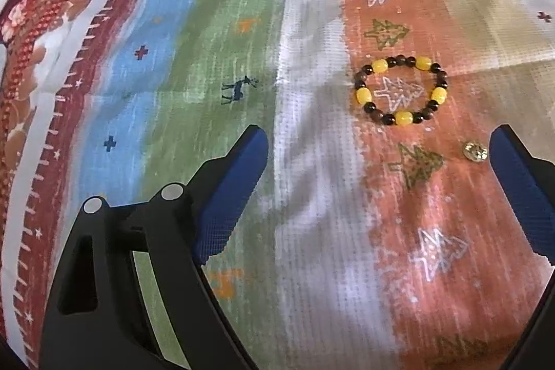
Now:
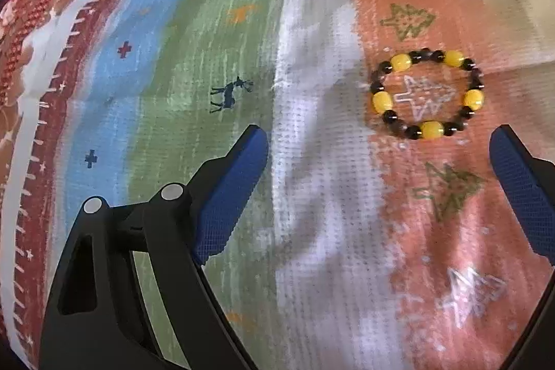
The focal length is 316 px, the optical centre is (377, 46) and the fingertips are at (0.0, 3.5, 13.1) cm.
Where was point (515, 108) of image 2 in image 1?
[475, 104]
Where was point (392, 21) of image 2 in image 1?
[373, 34]
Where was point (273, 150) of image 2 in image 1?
[275, 133]
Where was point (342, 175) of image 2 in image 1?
[331, 151]
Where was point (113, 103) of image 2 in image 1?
[131, 97]
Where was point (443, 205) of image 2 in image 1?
[412, 177]
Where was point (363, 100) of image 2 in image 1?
[349, 95]
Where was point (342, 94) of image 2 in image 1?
[331, 90]
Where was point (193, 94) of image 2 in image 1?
[207, 89]
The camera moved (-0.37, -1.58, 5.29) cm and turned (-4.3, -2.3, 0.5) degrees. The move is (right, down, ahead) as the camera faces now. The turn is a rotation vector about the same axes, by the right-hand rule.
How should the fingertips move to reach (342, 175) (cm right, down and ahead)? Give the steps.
Match in image 1: (331, 151)
Lens distortion: small
With the camera's turn undone = (331, 151) rotated by (4.3, 2.3, -0.5) degrees = (346, 125)
Parallax in y = 125 − 175 = -50 px
Pixels from centre = 125 − 46 = 79 px
Depth = (focal length × move down − pixels from centre × move ahead) ÷ parallax = (316 × (-1.58) − 79 × 5.29) ÷ (-50) = (-499.28 − 417.91) ÷ (-50) = -917.19 ÷ (-50) = 18.3 cm
Right of the camera ≈ -2.2 cm
Down from the camera ≈ 7.9 cm
Offset = (right, down, depth) − fingertips = (-2.2, 7.9, 18.3) − (0.0, 3.5, 13.1) = (-2.2, 4.4, 5.2) cm
Between the fingers? no
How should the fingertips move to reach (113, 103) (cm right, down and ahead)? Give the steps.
Match in image 1: (131, 97)
Lens distortion: too large to triangulate
Depth by eye ≈ 19.7 cm
Right of the camera ≈ -22.8 cm
Down from the camera ≈ 4.9 cm
Offset = (right, down, depth) − fingertips = (-22.8, 4.9, 19.7) − (0.0, 3.5, 13.1) = (-22.8, 1.4, 6.6) cm
Between the fingers? no
